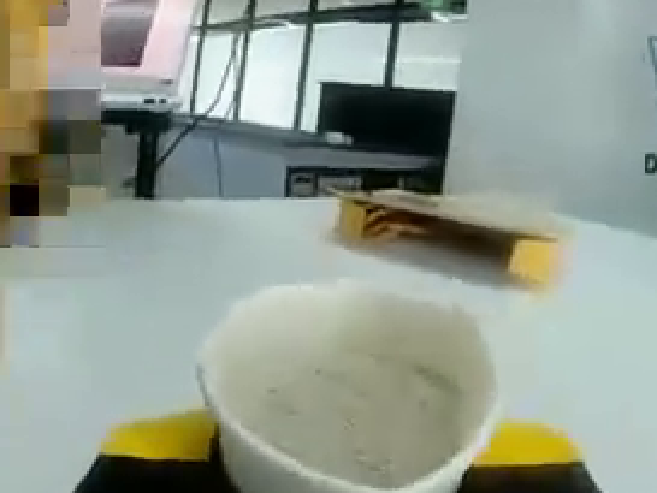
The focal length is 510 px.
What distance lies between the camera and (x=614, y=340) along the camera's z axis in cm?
34.5

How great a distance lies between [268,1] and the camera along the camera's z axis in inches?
190.55

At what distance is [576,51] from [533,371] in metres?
2.547

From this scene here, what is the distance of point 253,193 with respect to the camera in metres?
2.452

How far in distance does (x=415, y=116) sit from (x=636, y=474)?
3.451m

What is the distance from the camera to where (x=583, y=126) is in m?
2.358

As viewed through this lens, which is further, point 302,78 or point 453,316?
point 302,78

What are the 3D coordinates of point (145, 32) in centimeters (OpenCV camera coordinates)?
(-26.9, -30.3, 65.6)

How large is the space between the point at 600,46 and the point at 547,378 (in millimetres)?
2661

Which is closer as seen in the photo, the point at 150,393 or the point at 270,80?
the point at 150,393

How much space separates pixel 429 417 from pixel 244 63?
5514 millimetres

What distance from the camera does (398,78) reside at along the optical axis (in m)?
3.865

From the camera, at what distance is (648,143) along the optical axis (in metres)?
2.207

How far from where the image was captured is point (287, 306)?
0.107 meters

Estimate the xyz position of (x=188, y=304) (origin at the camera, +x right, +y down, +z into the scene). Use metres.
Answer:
(-0.092, 0.040, 0.330)

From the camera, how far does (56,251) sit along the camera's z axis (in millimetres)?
382

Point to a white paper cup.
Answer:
[342,479]

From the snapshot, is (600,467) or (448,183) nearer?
(600,467)
